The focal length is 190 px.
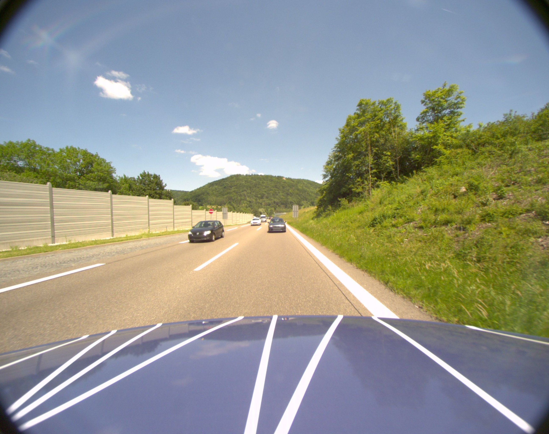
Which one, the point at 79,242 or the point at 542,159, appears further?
the point at 79,242

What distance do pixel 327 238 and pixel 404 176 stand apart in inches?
800

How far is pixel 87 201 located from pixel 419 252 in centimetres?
2172

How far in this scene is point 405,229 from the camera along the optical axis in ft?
34.0

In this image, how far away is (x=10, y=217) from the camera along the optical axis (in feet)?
37.0

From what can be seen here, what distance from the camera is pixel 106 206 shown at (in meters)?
16.6

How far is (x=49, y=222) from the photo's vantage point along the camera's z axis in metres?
12.9

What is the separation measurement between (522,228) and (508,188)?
5761 mm

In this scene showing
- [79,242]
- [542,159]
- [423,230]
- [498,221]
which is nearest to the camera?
[498,221]

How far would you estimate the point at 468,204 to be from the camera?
904 cm

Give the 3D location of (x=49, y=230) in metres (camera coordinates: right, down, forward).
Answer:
(-15.20, 0.74, 12.96)

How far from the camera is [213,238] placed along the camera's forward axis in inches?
522

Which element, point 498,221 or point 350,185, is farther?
point 350,185

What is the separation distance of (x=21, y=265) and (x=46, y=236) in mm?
7100

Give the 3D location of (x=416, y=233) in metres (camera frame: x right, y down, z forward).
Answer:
(6.81, 0.70, 9.31)

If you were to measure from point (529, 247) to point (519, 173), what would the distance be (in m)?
9.75

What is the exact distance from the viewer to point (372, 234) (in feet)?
37.0

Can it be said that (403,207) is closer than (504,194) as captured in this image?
No

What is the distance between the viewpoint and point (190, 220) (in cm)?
2831

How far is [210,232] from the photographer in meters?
12.8

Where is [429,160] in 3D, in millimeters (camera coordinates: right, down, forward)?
(17126, -6452, 21417)

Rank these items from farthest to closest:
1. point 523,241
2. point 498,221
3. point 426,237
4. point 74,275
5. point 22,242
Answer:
point 22,242 → point 426,237 → point 498,221 → point 74,275 → point 523,241

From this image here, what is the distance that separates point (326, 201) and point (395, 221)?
21.2 meters
